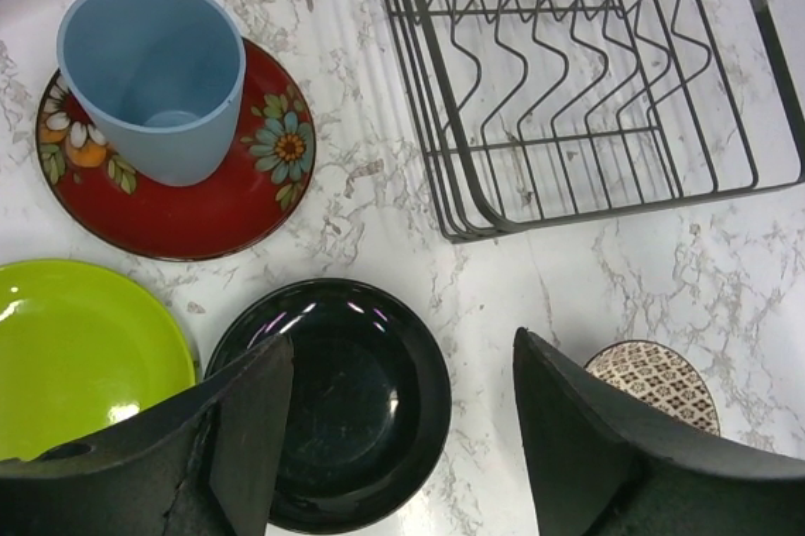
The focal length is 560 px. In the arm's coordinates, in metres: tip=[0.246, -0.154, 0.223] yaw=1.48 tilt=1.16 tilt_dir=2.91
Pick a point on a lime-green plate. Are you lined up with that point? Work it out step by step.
Lime-green plate: at (62, 347)
Going straight down, the gripper lands at: (304, 392)
Offset right in the image: about -0.136 m
Offset up in the image: about 0.023 m
Image right, in the arm's axes = (cos(yaw), sin(yaw)) = (cos(1.48), sin(1.48)) = (0.091, 0.996)
Image up, in the arm's axes = (-sin(yaw), cos(yaw)) = (-0.996, 0.091)
Move = offset right * image right + offset up * image up = -0.136 * (0.091, 0.996) + 0.023 * (-0.996, 0.091) = (-0.035, -0.133) m
Goal = tip + move = (0.246, -0.154) + (-0.035, -0.133) = (0.211, -0.287) m
Length of the move = sqrt((-0.035)^2 + (-0.133)^2) = 0.138 m
Lined up (within 0.02 m)? 0.138 >= 0.02, so no
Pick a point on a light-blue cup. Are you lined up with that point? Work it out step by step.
Light-blue cup: at (150, 51)
Going straight down, the gripper lands at: (304, 392)
Offset right in the image: about -0.098 m
Offset up in the image: about 0.174 m
Image right, in the arm's axes = (cos(yaw), sin(yaw)) = (cos(1.48), sin(1.48)) = (0.091, 0.996)
Image up, in the arm's axes = (-sin(yaw), cos(yaw)) = (-0.996, 0.091)
Move = offset right * image right + offset up * image up = -0.098 * (0.091, 0.996) + 0.174 * (-0.996, 0.091) = (-0.182, -0.082) m
Goal = tip + move = (0.246, -0.154) + (-0.182, -0.082) = (0.064, -0.236) m
Length of the move = sqrt((-0.182)^2 + (-0.082)^2) = 0.200 m
Lined up (within 0.02 m)? 0.200 >= 0.02, so no
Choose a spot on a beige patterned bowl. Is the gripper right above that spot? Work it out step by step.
Beige patterned bowl: at (648, 371)
Going straight down, the gripper lands at: (304, 392)
Offset right in the image: about 0.210 m
Offset up in the image: about 0.012 m
Image right, in the arm's axes = (cos(yaw), sin(yaw)) = (cos(1.48), sin(1.48)) = (0.091, 0.996)
Image up, in the arm's axes = (-sin(yaw), cos(yaw)) = (-0.996, 0.091)
Move = offset right * image right + offset up * image up = 0.210 * (0.091, 0.996) + 0.012 * (-0.996, 0.091) = (0.007, 0.210) m
Goal = tip + move = (0.246, -0.154) + (0.007, 0.210) = (0.253, 0.056) m
Length of the move = sqrt(0.007^2 + 0.210^2) = 0.210 m
Lined up (within 0.02 m)? 0.210 >= 0.02, so no
